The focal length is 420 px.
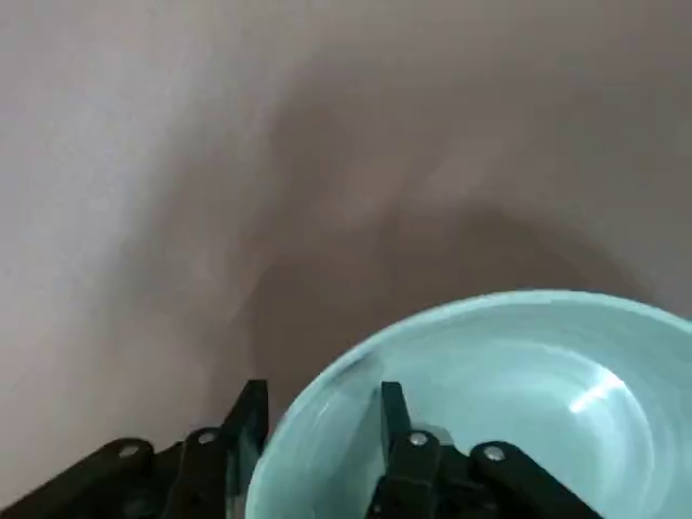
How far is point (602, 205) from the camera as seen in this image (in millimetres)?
151

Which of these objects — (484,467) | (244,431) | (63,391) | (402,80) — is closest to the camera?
(484,467)

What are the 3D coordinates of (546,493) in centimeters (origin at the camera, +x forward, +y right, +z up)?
(8.6, 4.1, -4.7)

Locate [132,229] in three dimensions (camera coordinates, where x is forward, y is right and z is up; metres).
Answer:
(0.152, -0.078, 0.013)

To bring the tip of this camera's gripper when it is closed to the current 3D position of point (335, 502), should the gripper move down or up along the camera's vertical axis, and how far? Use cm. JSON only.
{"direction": "down", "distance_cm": 3.7}

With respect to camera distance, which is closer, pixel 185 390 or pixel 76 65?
pixel 76 65

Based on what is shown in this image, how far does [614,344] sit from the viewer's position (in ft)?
0.417

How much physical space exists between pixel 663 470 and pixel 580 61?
146mm

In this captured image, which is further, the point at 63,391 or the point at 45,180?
the point at 63,391

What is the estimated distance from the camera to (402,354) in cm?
14.0

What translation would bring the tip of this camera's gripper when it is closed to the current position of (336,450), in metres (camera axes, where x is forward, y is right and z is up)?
(-0.005, 0.004, -0.016)

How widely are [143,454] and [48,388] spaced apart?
10.1 cm

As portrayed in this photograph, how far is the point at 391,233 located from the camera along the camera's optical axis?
15.3 centimetres

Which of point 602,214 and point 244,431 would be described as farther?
point 602,214

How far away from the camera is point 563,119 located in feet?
0.467

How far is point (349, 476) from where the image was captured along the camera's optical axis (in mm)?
155

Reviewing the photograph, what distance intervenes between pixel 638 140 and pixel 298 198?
120 millimetres

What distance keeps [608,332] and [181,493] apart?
0.120 metres

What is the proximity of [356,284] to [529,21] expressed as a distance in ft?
0.345

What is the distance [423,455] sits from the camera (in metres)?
0.100

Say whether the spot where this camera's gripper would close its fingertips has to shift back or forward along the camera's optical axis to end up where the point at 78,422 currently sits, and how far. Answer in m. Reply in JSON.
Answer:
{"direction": "forward", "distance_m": 0.019}

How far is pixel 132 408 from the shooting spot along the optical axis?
0.569 ft

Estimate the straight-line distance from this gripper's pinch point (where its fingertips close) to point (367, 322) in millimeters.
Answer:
33

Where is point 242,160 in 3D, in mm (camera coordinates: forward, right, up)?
(145, -36, 36)

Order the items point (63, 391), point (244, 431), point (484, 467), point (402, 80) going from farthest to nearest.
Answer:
point (63, 391)
point (402, 80)
point (244, 431)
point (484, 467)

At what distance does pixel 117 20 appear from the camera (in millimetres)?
132

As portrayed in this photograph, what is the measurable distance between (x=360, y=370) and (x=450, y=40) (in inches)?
4.40
